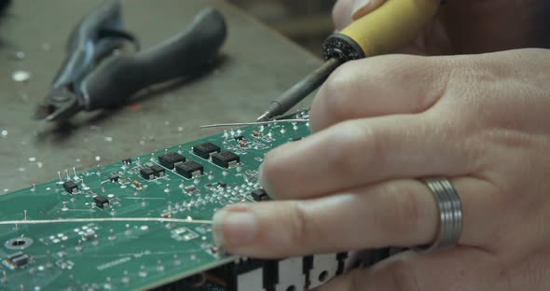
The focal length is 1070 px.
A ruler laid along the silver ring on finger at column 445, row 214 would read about 0.02 m.
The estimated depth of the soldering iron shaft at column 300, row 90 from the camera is 0.39 m.
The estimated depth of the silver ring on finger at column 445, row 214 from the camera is 0.32 m.
